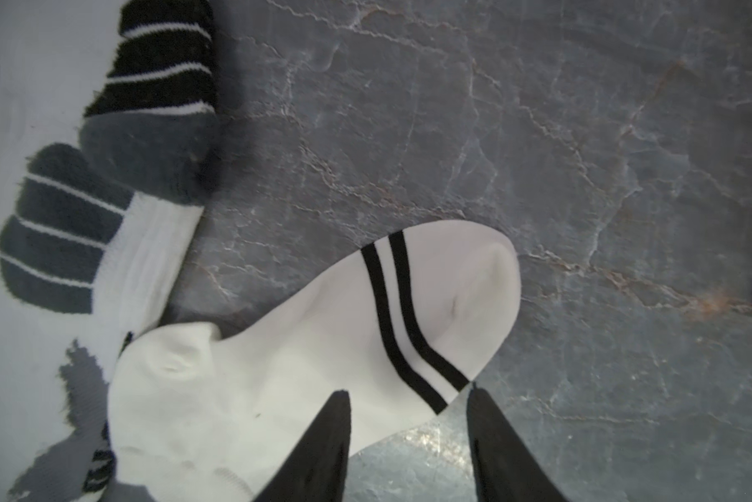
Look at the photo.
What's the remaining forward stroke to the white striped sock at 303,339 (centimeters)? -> Approx. 2.9cm
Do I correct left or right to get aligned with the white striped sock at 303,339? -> Left
